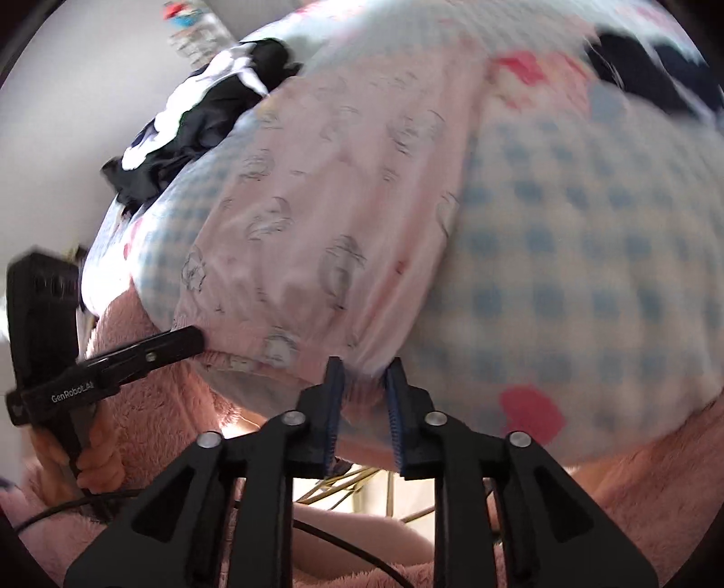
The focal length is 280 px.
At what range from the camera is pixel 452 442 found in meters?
0.067

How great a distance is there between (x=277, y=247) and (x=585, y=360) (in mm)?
192

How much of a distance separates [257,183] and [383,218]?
13.6cm

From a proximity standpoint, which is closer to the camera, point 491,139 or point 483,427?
point 483,427

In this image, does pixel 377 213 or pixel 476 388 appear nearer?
pixel 476 388

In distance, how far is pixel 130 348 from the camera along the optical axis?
0.131 m

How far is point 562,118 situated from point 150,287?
453mm

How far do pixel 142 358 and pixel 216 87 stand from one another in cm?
46.3

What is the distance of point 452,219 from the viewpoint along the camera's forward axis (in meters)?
0.146

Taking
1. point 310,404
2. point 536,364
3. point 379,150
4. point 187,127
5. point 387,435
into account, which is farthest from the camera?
point 187,127

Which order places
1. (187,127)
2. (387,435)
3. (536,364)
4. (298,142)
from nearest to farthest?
(536,364)
(387,435)
(298,142)
(187,127)

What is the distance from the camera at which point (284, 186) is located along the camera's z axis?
20.2 cm

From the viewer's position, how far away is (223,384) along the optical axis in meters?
0.198

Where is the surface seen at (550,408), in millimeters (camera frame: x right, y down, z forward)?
(88, 51, 99)

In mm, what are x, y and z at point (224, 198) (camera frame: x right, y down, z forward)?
(-127, -94, 230)

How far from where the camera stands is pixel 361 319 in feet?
0.472

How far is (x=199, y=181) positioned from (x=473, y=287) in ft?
1.192

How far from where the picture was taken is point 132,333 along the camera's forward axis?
250 millimetres

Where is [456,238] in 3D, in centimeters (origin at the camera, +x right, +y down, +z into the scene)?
(5.3, -3.3, 14.4)

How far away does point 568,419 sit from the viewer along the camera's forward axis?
93 mm

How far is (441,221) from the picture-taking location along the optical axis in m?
0.146

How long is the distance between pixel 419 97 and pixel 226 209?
19.6 centimetres
